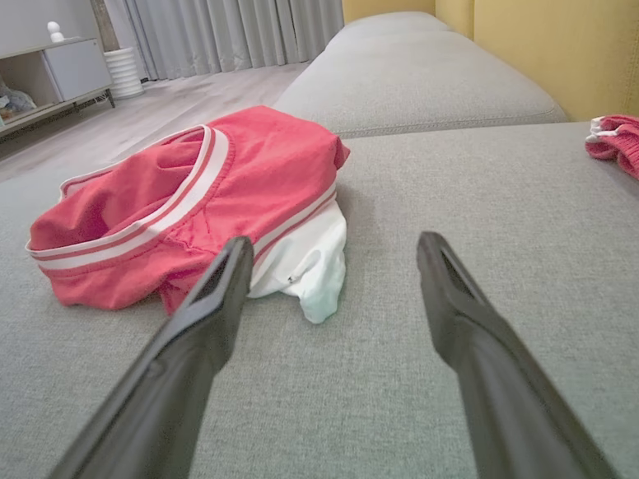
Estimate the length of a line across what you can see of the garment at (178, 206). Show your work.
Actual size: about 19.7 cm
Opposite edges: (59, 199), (342, 217)
Size in the image = sqrt((342 - 59)^2 + (217 - 199)^2) = 284 px
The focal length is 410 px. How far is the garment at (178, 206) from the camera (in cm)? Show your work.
Distance from the camera = focal length * actual size / size in the image = 410 * 19.7 / 284 = 28.4 cm
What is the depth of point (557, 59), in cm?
73.9
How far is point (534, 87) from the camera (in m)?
0.73
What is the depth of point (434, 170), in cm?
36.6
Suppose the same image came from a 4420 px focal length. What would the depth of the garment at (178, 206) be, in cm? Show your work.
Distance from the camera = focal length * actual size / size in the image = 4420 * 19.7 / 284 = 306.6 cm
